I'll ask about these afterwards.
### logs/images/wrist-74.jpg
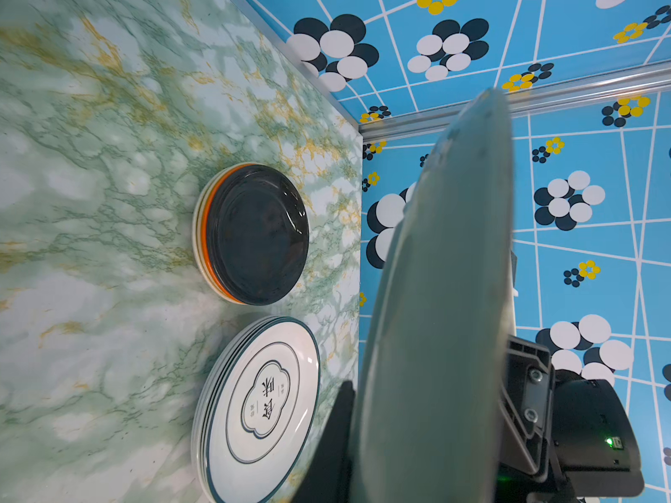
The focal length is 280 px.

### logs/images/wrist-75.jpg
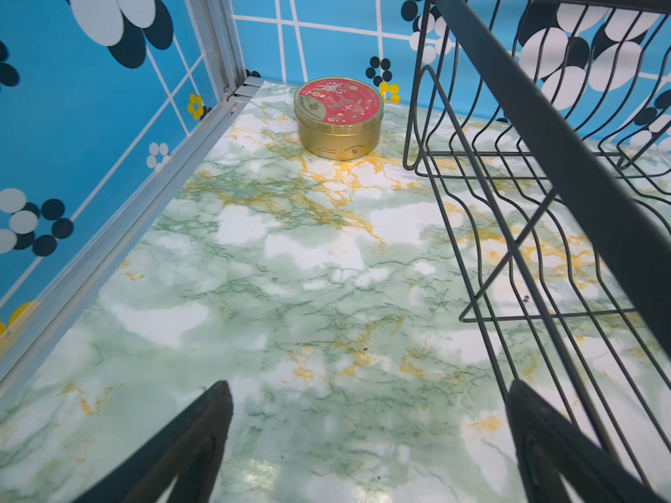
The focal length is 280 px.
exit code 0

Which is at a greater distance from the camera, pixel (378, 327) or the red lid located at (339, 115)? The red lid located at (339, 115)
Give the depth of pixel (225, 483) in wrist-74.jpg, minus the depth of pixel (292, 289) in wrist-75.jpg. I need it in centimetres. 7.2 centimeters
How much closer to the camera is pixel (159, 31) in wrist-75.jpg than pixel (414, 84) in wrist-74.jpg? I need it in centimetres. 19.8 centimeters
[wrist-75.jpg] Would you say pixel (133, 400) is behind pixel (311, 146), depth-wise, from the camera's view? No
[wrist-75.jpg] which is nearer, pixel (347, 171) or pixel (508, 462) Pixel (508, 462)
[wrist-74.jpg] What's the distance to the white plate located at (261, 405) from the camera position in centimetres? 34.3 centimeters
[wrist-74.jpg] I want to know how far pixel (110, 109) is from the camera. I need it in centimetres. 24.1 centimeters
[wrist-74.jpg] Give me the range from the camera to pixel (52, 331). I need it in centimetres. 22.0 centimeters
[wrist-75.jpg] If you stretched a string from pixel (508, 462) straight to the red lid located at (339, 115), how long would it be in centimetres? 28.5 centimeters
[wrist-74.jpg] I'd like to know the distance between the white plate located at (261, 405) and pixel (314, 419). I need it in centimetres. 18.1 centimeters
